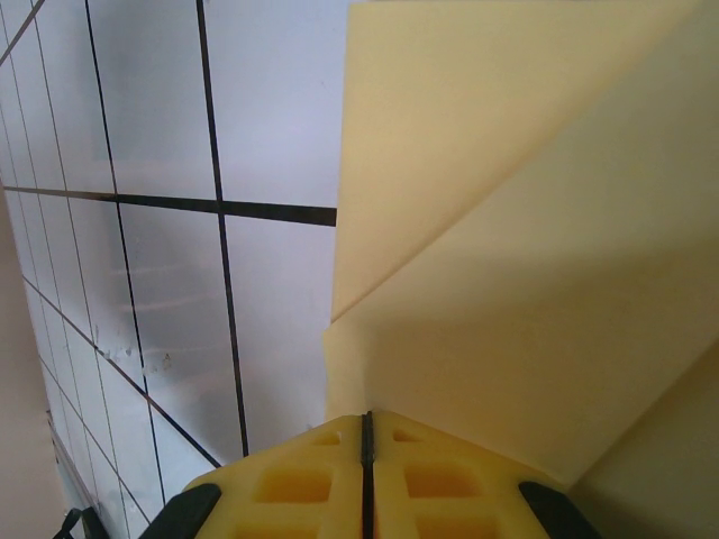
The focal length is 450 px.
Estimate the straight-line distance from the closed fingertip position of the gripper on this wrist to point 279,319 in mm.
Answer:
41

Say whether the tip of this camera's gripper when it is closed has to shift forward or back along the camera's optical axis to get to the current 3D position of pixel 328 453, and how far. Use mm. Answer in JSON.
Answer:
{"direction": "back", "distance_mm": 21}

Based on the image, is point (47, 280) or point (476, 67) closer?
point (476, 67)

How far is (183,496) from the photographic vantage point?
0.202ft

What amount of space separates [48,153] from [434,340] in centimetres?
31.0

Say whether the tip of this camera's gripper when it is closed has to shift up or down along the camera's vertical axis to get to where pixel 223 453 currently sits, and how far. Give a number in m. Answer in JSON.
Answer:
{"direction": "down", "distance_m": 0.032}

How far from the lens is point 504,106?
0.063m

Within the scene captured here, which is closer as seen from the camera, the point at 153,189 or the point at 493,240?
the point at 493,240

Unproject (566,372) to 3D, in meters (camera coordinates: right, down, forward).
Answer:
(0.030, 0.014, 0.064)

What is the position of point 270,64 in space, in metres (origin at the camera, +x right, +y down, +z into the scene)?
(-0.020, -0.048, 0.100)

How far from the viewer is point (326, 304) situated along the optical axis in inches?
4.02

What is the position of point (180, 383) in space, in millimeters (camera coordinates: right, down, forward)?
(-74, 45, 184)

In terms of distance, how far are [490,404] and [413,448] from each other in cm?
1.5

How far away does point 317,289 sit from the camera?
0.103 metres

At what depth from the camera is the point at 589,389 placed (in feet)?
0.203

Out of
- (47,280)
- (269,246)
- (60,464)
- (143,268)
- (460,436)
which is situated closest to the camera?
(460,436)

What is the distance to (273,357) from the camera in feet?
0.406

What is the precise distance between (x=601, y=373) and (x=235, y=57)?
106mm

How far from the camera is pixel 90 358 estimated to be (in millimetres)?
312

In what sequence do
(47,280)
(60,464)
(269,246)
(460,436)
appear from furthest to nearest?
(60,464) → (47,280) → (269,246) → (460,436)

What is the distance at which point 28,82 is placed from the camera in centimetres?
29.0

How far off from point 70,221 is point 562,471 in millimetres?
305

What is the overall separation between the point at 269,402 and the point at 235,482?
6.7 cm

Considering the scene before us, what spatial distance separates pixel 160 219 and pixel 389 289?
11.6cm

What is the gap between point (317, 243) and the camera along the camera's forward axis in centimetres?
10.0

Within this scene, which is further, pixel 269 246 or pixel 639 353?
pixel 269 246

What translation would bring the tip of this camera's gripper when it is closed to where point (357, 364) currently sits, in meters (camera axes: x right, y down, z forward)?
(-0.002, -0.015, 0.005)
